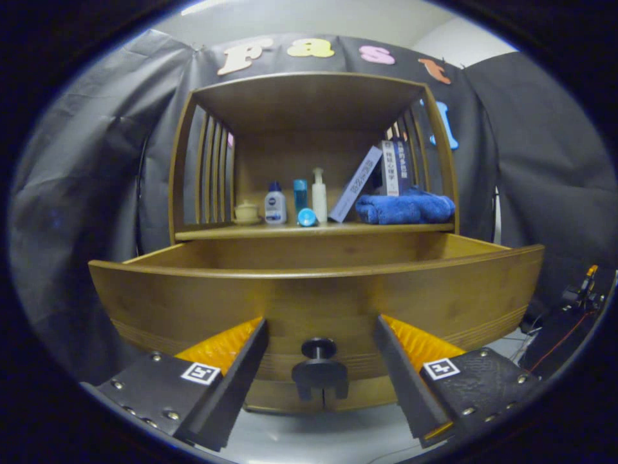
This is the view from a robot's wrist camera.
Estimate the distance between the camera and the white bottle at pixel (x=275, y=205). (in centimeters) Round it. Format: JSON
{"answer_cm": 60}

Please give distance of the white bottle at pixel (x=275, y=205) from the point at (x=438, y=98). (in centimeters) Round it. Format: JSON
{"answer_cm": 102}

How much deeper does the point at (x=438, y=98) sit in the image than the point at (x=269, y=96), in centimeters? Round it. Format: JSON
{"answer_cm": 27}

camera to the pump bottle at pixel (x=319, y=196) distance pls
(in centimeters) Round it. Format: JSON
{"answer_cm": 63}

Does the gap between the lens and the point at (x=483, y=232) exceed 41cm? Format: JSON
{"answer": true}

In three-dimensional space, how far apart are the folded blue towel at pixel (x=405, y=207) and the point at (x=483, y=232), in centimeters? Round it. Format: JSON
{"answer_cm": 80}

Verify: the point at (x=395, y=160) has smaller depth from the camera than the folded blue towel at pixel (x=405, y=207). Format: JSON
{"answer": false}

